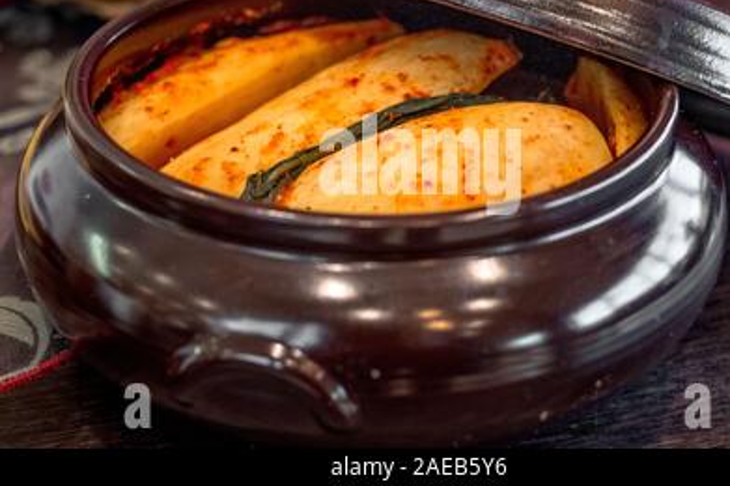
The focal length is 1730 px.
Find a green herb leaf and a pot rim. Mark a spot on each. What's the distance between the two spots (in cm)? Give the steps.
Green herb leaf: at (383, 122), depth ≈ 60.4 cm
Pot rim: at (333, 223), depth ≈ 49.8 cm
Gap across the image ≈ 3.5 cm
Depth gap = 60.4 − 49.8 = 10.6 cm
Distance = √(gap across the image² + depth gap²) = √(3.5² + 10.6²) = 11.2 cm
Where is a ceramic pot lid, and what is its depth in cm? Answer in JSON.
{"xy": [568, 6], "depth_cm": 56.6}
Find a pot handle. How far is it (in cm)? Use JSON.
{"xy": [273, 367], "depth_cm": 49.8}
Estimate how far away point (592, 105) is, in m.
0.625
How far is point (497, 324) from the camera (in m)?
0.508
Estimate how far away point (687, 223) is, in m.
0.557
